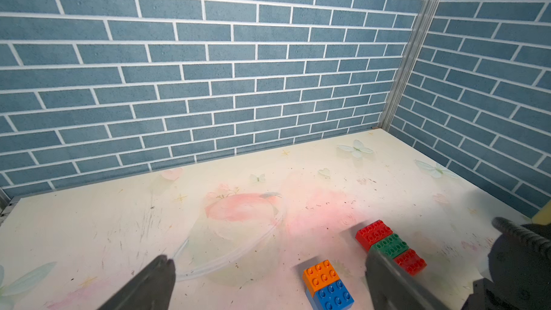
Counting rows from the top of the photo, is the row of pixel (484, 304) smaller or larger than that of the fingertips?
larger
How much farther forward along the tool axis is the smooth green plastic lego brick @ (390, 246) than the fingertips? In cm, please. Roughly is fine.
18 cm
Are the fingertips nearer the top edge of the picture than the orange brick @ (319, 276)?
yes
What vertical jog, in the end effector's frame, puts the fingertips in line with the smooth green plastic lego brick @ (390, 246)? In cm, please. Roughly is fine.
down 23 cm
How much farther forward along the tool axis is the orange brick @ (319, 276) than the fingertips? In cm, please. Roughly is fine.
13 cm
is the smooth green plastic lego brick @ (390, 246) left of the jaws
no
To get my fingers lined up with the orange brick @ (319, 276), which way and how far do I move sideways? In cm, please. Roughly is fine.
right 8 cm
